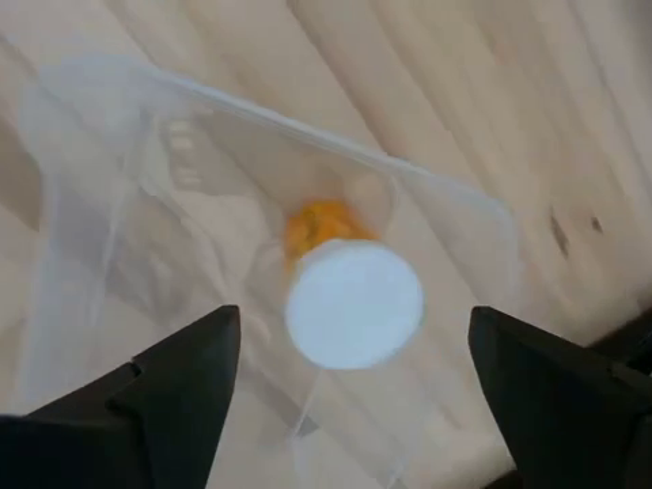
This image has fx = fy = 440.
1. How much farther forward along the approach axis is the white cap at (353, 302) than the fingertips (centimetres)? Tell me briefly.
Around 4.2cm to go.
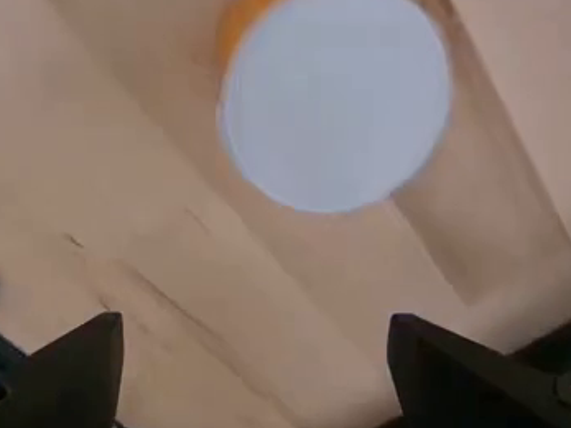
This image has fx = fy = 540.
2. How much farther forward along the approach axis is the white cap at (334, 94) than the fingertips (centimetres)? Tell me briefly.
Around 1.4cm to go.
